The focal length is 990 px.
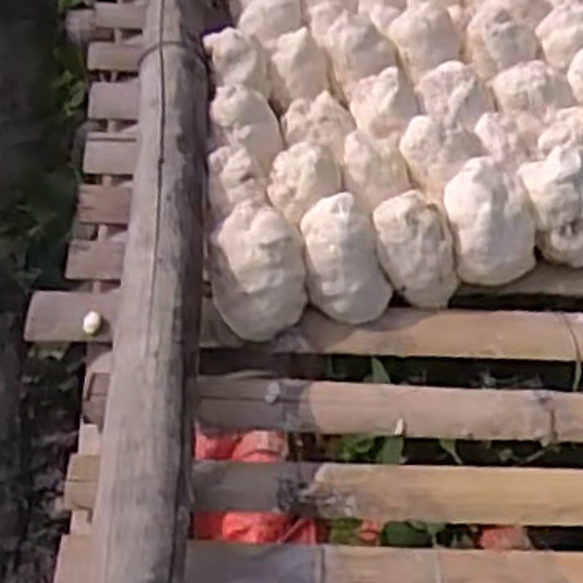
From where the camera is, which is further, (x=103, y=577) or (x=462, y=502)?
(x=462, y=502)

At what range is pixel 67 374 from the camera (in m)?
1.50

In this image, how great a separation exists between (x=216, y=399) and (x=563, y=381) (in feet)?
0.91

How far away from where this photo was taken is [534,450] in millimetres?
762

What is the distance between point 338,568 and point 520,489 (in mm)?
151

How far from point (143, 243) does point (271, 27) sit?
0.914 feet

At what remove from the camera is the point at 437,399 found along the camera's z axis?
770mm

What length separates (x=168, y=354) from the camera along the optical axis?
66.5 centimetres

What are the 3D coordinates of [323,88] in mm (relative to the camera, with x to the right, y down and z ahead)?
(27, -175, 850)

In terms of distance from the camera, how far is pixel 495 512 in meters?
0.72

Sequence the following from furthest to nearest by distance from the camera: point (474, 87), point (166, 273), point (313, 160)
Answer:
1. point (474, 87)
2. point (313, 160)
3. point (166, 273)

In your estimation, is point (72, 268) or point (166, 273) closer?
point (166, 273)

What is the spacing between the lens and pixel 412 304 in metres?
0.81

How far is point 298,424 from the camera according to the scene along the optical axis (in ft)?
2.45

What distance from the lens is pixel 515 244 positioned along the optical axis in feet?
2.56

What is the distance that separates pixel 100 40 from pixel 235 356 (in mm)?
366

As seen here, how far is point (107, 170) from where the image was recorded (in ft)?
2.91

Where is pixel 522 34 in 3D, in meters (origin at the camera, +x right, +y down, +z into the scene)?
(0.210, -0.235, 0.904)

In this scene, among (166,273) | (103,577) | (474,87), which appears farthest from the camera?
(474,87)

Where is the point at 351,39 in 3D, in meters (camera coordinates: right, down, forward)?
(0.053, -0.226, 0.881)

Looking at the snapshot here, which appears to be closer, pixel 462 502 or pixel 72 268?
pixel 462 502

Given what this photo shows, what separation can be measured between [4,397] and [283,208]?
2.901 feet

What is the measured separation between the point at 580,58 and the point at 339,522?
471mm
